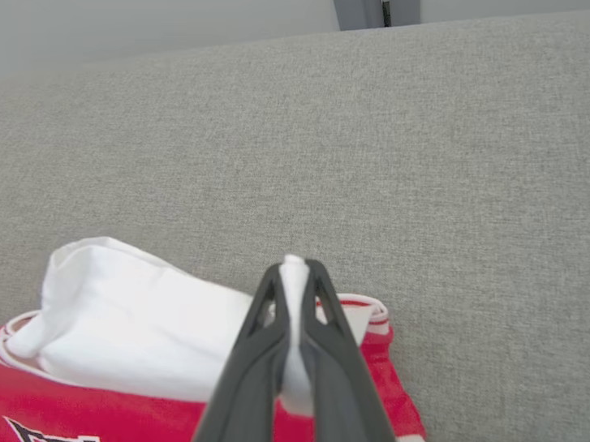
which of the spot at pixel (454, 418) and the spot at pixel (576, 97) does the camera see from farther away The more distant is the spot at pixel (576, 97).
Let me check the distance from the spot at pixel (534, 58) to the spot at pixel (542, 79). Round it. Roughly 0.02 m in a straight line.
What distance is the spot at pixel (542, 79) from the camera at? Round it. 0.24 m from the camera.
